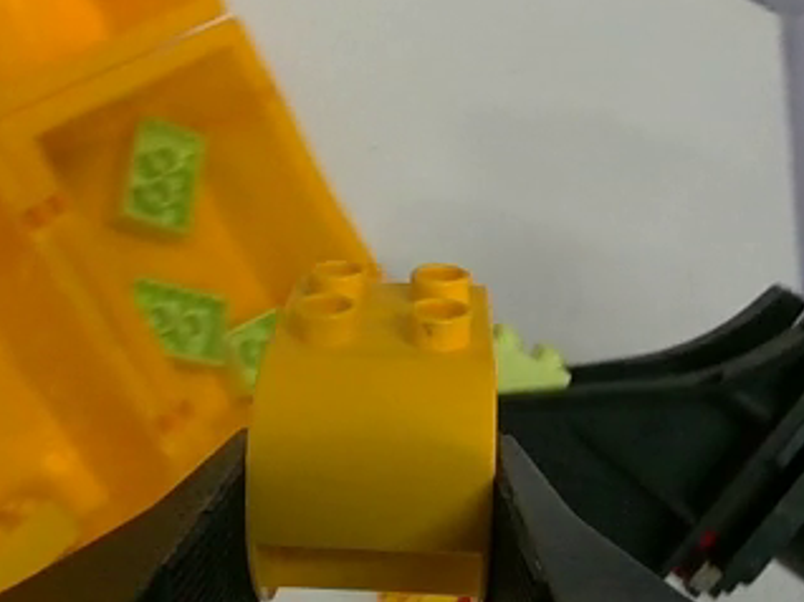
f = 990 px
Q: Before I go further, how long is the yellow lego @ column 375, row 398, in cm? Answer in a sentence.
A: I make the yellow lego @ column 375, row 398 about 4.6 cm.
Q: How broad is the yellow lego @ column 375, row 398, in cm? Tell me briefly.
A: Probably around 3.1 cm.
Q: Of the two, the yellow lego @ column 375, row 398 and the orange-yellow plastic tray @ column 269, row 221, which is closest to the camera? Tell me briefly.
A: Should be the yellow lego.
